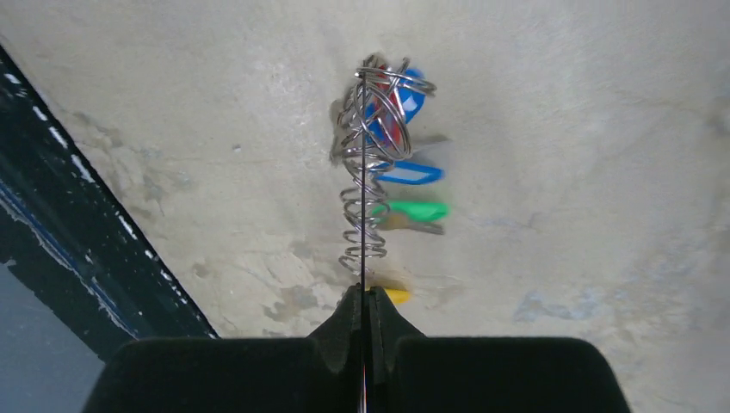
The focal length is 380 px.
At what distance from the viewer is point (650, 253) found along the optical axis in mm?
238

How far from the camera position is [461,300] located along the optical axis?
0.271 meters

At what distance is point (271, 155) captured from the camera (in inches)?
8.65

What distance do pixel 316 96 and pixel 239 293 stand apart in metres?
0.165

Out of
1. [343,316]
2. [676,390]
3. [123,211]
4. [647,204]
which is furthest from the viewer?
[676,390]

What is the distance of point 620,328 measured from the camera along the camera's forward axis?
276 millimetres

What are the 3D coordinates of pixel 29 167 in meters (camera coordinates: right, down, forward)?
(-0.213, -0.028, 0.230)

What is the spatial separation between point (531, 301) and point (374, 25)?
211 millimetres

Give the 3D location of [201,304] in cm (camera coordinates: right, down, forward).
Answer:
(-13.4, 7.3, 29.2)

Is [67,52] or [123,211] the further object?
[123,211]

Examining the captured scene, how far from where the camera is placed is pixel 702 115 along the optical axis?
19.1 cm

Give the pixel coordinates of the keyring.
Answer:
(368, 225)

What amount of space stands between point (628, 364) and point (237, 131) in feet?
1.117

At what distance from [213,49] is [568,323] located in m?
0.295

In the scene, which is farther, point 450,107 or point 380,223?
point 380,223

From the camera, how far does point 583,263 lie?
0.809ft

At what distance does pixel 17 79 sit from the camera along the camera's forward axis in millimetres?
205

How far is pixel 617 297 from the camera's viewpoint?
26.0cm
